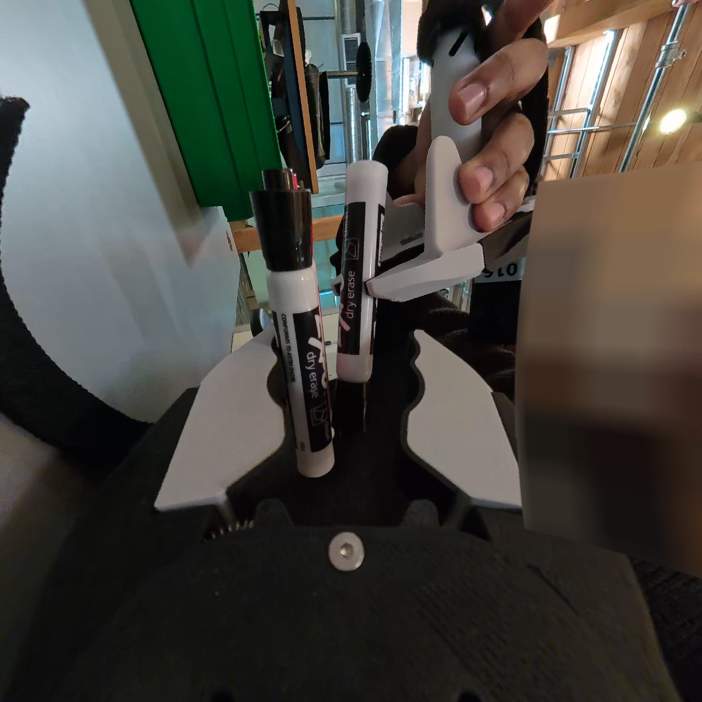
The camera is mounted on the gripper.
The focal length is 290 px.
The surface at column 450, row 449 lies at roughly 3 inches from the camera.
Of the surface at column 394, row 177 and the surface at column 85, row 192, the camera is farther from the surface at column 394, row 177.
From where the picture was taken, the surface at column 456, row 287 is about 113 inches away.
